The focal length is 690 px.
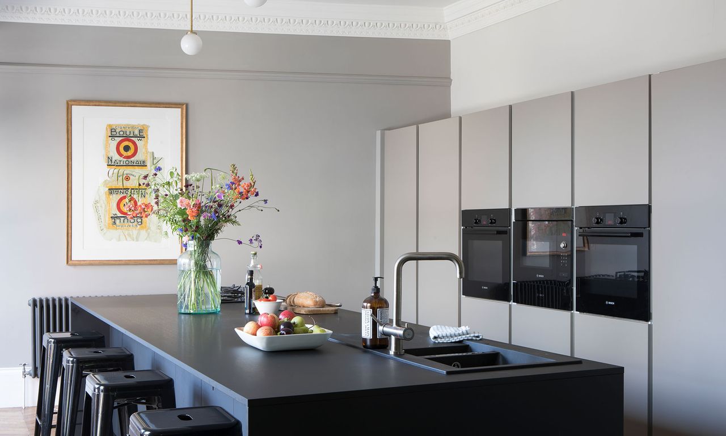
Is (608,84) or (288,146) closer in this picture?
(608,84)

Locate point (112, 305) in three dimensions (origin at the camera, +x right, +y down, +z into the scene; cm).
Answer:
(-137, 48, 378)

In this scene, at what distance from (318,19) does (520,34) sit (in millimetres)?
1601

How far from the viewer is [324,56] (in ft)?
18.2

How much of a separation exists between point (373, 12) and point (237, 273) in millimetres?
2345

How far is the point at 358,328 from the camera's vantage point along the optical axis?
9.27 ft

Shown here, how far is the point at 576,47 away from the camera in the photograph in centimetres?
448

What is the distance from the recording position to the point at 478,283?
15.2 ft

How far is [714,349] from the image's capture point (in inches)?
123

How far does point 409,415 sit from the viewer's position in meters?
1.74

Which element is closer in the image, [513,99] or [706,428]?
[706,428]

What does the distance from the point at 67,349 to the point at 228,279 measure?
2220 mm

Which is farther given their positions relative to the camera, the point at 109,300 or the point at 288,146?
the point at 288,146

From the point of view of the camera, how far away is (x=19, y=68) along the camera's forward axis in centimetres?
505

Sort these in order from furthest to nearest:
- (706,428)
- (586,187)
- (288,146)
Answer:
(288,146) → (586,187) → (706,428)

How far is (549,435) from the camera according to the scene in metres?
1.91

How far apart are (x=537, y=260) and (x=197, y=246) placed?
79.0 inches

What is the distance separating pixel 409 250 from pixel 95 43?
2.82 metres

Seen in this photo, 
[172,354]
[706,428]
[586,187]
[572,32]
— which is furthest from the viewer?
[572,32]

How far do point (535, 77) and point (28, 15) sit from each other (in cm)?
367

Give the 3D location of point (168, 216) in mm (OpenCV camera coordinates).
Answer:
(-930, -9, 3303)

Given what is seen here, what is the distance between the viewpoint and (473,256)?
4664mm

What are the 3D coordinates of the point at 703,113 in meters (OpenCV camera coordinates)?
(1.56, -0.48, 3.18)
